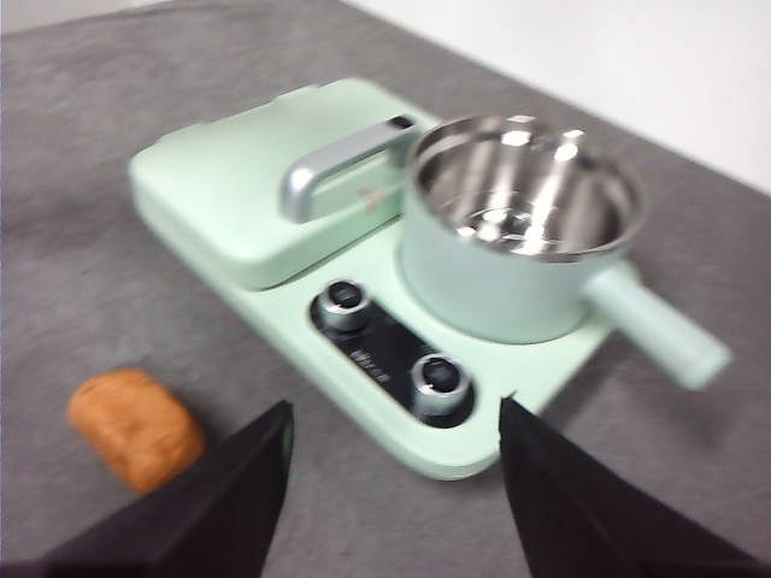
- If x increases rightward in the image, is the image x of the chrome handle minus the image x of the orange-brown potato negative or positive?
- positive
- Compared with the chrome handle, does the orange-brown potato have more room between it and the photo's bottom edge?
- no
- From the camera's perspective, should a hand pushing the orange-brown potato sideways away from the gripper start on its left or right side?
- right
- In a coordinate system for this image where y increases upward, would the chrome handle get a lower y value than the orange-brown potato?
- no
